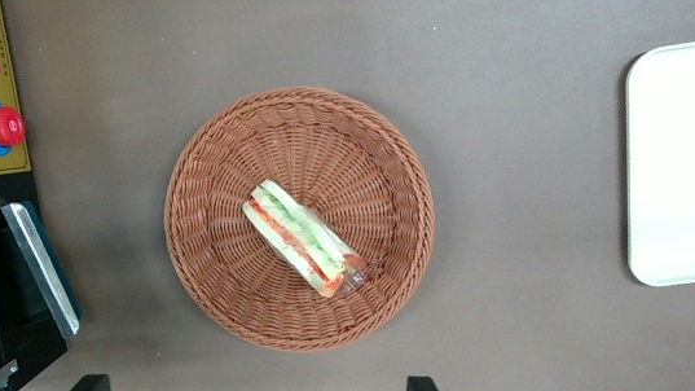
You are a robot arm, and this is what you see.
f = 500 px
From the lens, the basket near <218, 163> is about 57.3 centimetres away.
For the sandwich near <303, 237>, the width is 5.2 centimetres.
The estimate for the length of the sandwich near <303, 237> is 16.3 centimetres.
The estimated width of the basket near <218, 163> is 29.2 centimetres.
